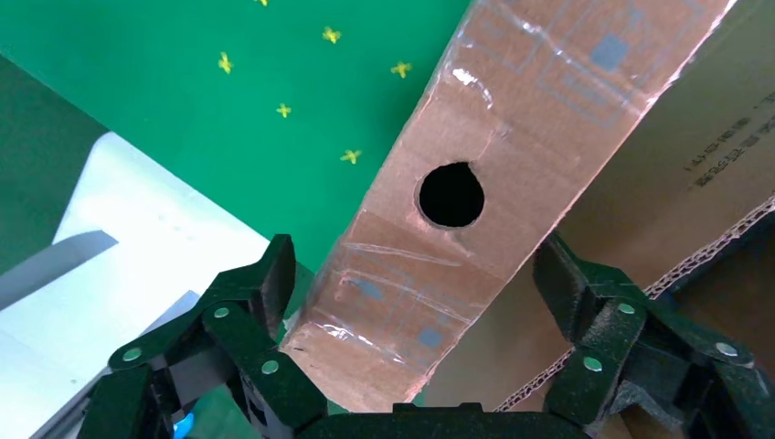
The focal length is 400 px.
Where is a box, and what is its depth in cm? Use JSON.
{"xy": [557, 68], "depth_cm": 9.8}
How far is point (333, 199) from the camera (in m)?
0.395
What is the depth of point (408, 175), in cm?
11.0
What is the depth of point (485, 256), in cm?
11.7
